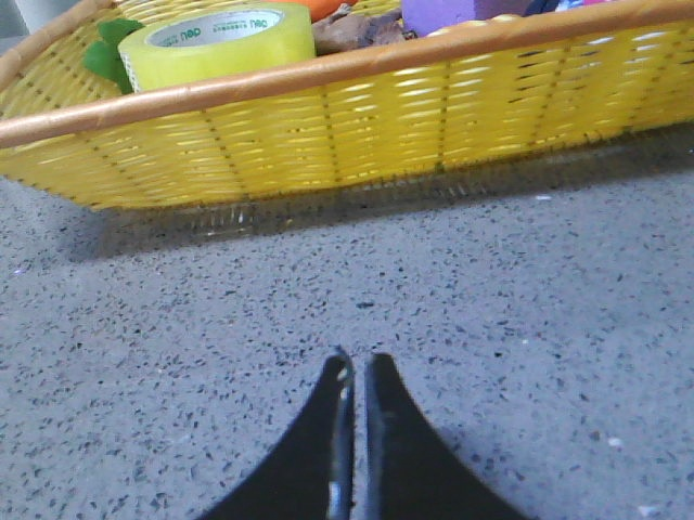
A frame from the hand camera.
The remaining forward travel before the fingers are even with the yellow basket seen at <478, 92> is 113 millimeters.
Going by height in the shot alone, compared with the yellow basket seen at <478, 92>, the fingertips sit lower.
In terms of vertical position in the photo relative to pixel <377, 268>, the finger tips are further down.
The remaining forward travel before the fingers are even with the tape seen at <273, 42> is 212 millimeters.
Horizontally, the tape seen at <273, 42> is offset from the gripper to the left.
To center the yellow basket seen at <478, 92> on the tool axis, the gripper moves 50 millimeters to the right and 55 millimeters up.
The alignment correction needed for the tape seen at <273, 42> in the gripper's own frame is 40 millimeters to the left and 74 millimeters up.
